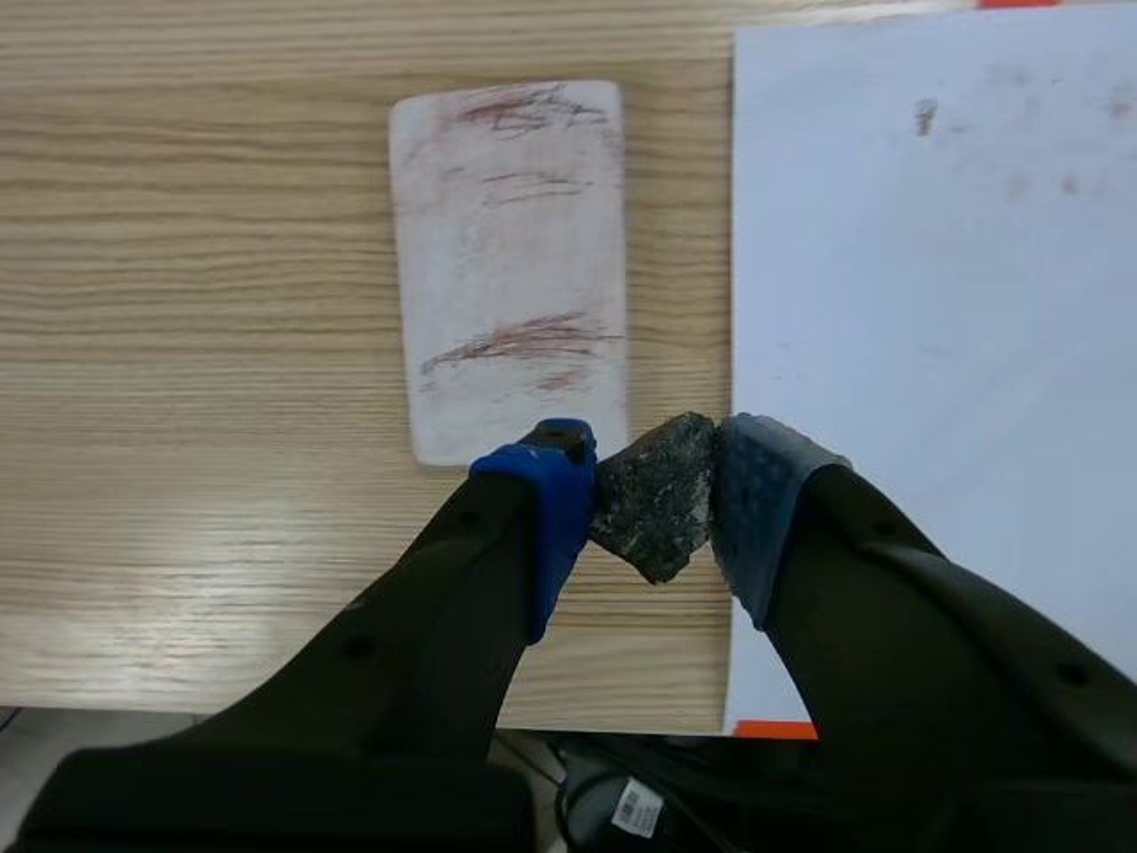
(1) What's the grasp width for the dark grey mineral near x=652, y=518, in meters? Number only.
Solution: 0.021
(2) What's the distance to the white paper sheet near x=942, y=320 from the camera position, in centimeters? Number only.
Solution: 19.1
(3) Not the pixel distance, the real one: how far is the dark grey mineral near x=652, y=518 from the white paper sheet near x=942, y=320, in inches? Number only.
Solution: 4.6
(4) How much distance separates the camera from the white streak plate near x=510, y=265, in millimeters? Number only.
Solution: 185
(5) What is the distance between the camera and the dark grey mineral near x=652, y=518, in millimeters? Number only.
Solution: 129
